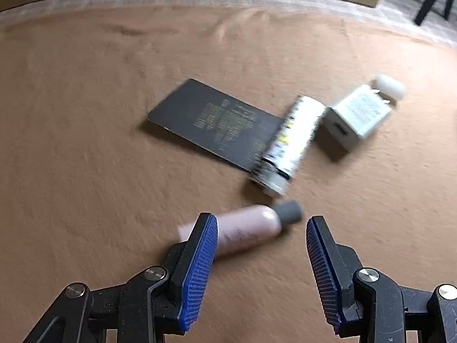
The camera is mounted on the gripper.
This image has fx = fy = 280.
A robot computes the horizontal offset from the white charger to the black card at column 211, row 120 in image pixels, with x increasing rightward. Is that offset positive or negative?

Negative.

If someone at the camera is told to take the leftmost of the two, which do they pick, the white charger or the black card at column 211, row 120?

The black card.

